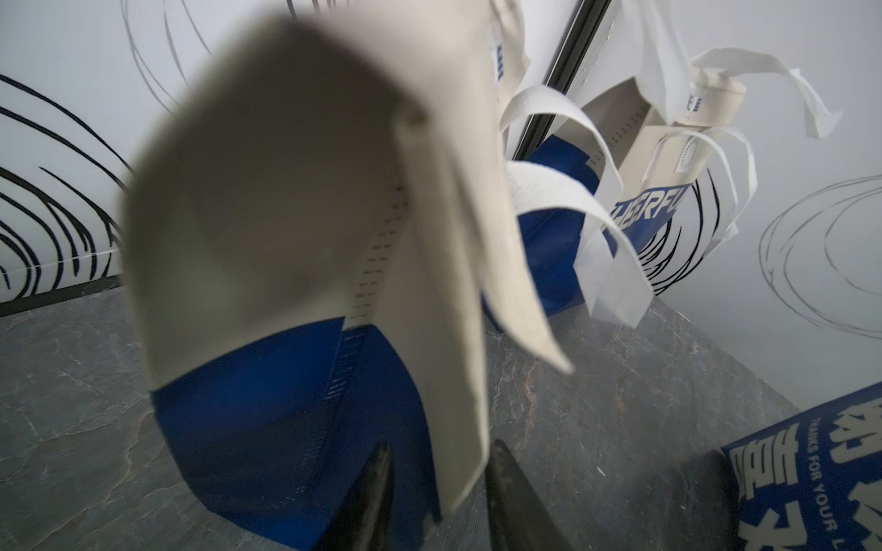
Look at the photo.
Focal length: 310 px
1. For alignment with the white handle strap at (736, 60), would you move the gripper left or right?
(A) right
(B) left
(A) right
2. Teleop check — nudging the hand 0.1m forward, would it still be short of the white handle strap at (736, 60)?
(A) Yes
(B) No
(A) Yes
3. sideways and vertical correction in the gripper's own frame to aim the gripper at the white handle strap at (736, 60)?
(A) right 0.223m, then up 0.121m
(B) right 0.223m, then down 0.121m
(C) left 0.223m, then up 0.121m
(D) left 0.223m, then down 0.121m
(A) right 0.223m, then up 0.121m
